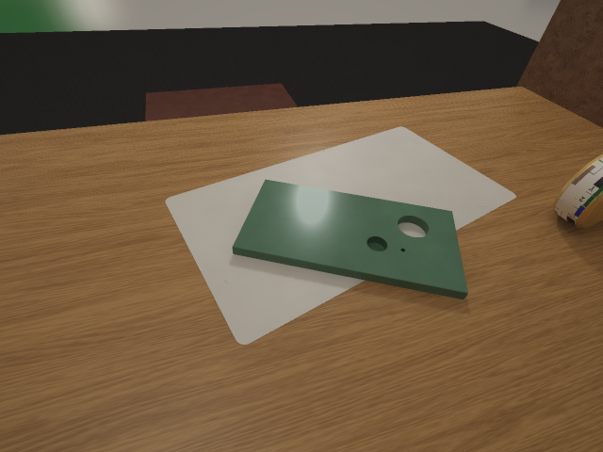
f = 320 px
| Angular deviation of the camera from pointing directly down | 45° |
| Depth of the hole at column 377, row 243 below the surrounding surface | 0.9 cm |
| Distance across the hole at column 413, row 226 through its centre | 3.3 cm |
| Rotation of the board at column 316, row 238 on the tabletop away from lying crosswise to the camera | 12° |
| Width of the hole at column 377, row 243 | 2.0 cm |
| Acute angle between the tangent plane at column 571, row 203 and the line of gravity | 9° |
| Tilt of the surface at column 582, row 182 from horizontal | 66° |
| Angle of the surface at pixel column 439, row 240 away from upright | 90° |
